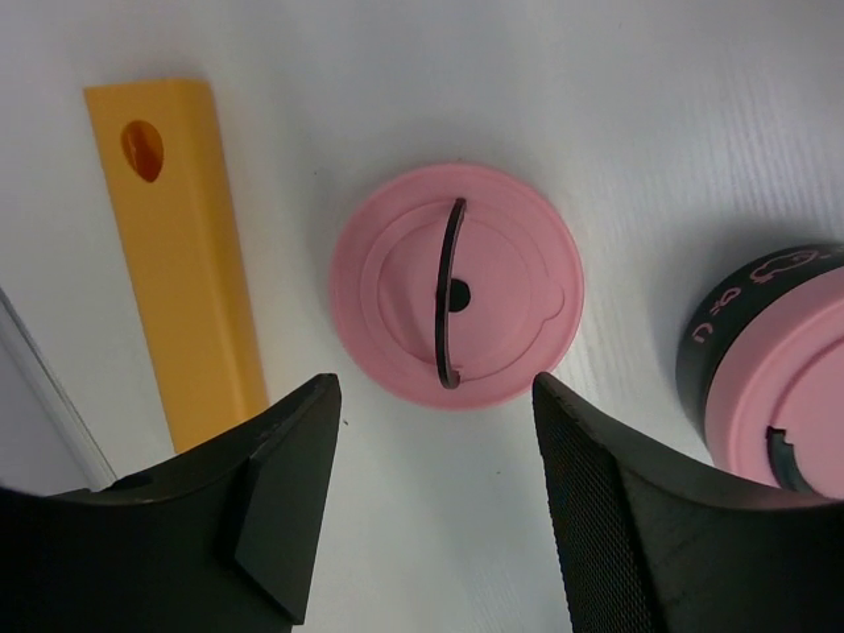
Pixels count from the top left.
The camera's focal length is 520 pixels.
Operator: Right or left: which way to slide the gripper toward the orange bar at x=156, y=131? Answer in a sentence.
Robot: Pretty sure it's left.
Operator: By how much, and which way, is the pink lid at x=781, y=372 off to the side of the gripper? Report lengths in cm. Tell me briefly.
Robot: About 13cm to the right, I think.
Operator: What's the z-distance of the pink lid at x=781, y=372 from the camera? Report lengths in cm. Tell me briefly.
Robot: 18cm from the camera.
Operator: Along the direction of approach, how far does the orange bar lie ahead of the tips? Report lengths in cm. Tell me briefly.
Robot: Roughly 13cm.
